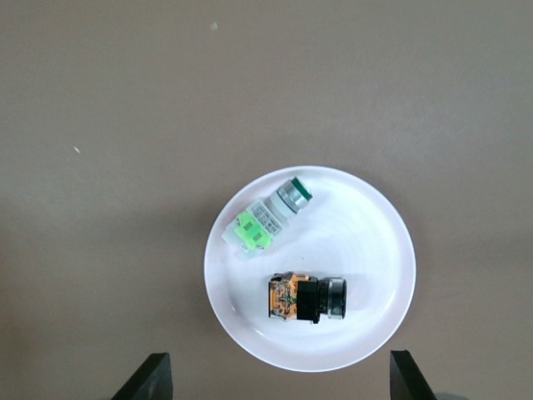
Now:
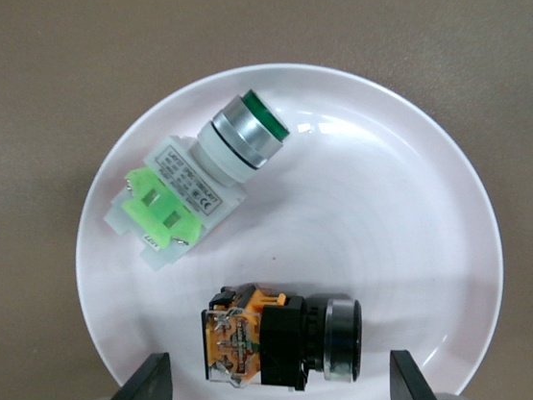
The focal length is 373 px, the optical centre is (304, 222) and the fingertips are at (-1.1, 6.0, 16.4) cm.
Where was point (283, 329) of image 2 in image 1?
[309, 291]
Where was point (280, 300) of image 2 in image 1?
[306, 278]
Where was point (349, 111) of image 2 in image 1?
[342, 186]
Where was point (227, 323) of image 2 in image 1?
[280, 288]
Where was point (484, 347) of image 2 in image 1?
[406, 306]
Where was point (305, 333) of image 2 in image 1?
[319, 293]
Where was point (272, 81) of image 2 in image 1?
[305, 173]
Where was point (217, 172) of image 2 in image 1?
[279, 215]
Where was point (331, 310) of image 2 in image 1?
[331, 284]
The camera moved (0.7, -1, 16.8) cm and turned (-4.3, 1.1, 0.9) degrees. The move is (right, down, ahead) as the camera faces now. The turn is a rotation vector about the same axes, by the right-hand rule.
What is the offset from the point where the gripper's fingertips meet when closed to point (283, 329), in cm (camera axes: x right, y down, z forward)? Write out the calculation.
Match in image 1: (309, 291)
Lens distortion: small
Corrected for the turn = (309, 291) rotated by (4.3, -1.1, -0.9) degrees = (303, 262)
Parallax in y = 262 - 329 = -67 px
Pixels from centre = 262 - 222 = 40 px
Depth = (focal length * move down - pixels from centre * move ahead) / parallax = (373 * (-1) - 40 * 16.8) / (-67) = (-373 - 672) / (-67) = -1045 / (-67) = 15.6 cm
Right of the camera = (x - centre x) * depth / focal length = (283 - 304) * 15.6 / 373 = -0.9 cm
Down from the camera = (y - centre y) * depth / focal length = (329 - 222) * 15.6 / 373 = 4.5 cm
Offset = (right, down, depth) - fingertips = (-0.9, 4.5, 15.6) - (-1.1, 6.0, 16.4) = (0.2, -1.5, -0.8) cm
If I closed now, would that point be between the fingertips? maybe
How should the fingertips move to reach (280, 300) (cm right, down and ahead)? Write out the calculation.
Match in image 1: (306, 278)
Lens distortion: small
Corrected for the turn = (306, 278) rotated by (4.3, -1.1, -0.9) degrees = (300, 250)
Parallax in y = 250 - 300 = -50 px
Pixels from centre = 250 - 222 = 28 px
Depth = (focal length * move down - pixels from centre * move ahead) / parallax = (373 * (-1) - 28 * 16.8) / (-50) = (-373 - 470.4) / (-50) = -843.4 / (-50) = 16.9 cm
Right of the camera = (x - centre x) * depth / focal length = (280 - 304) * 16.9 / 373 = -1.1 cm
Down from the camera = (y - centre y) * depth / focal length = (300 - 222) * 16.9 / 373 = 3.5 cm
Offset = (right, down, depth) - fingertips = (-1.1, 3.5, 16.9) - (-1.1, 6.0, 16.4) = (0.0, -2.5, 0.5) cm
If I closed now, would that point be between the fingertips? no
